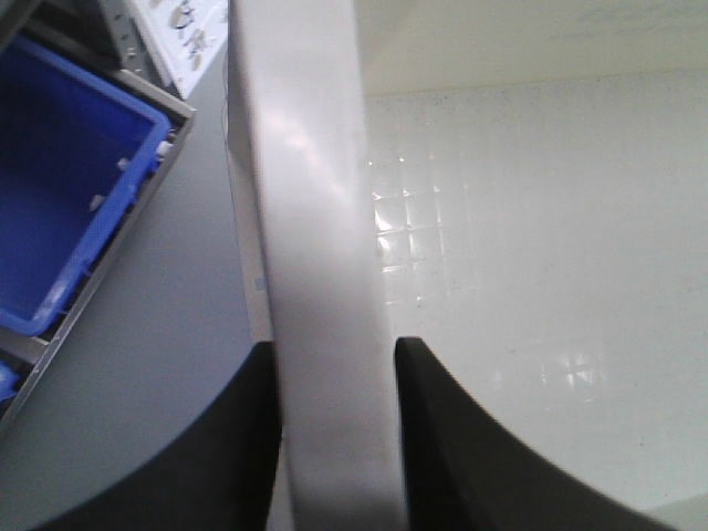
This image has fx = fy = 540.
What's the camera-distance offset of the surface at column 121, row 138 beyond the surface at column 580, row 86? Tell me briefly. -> Something like 0.683 m.
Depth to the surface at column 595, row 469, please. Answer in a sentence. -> I'd say 0.289 m.
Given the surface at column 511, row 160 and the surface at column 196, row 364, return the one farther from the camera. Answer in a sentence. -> The surface at column 196, row 364 is further.
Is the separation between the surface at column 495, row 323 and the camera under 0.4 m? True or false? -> true
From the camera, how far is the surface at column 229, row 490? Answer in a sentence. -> It's about 0.067 m away.
